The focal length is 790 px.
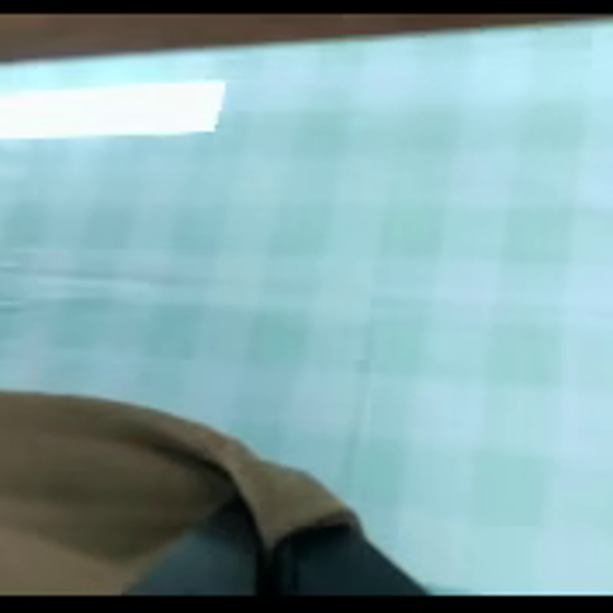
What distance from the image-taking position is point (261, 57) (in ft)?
2.003

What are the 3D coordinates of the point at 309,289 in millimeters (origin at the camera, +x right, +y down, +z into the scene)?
(2, -12, 534)

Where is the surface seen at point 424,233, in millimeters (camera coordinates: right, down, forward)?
(77, -47, 528)

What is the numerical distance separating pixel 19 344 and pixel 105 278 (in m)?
0.084

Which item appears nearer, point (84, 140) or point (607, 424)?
point (607, 424)

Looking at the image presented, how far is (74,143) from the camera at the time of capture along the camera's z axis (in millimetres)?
634

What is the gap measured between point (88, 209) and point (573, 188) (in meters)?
0.351

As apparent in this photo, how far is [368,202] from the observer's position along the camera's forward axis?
21.43 inches

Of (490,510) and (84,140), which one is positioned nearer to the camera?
(490,510)

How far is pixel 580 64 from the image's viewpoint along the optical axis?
1.756 feet

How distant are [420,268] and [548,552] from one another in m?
0.190

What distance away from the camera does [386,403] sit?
1.606 ft

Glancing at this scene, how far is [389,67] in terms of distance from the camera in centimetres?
57.6

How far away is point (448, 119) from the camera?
0.548 m

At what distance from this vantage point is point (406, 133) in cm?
55.3

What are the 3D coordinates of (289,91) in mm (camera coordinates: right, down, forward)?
(-13, -158, 593)

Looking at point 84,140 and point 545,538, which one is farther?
point 84,140

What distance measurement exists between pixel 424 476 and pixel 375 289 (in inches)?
4.97

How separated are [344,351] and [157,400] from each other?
0.439 ft

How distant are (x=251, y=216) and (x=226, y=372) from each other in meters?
0.115

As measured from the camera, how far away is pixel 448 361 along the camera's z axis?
0.490 meters
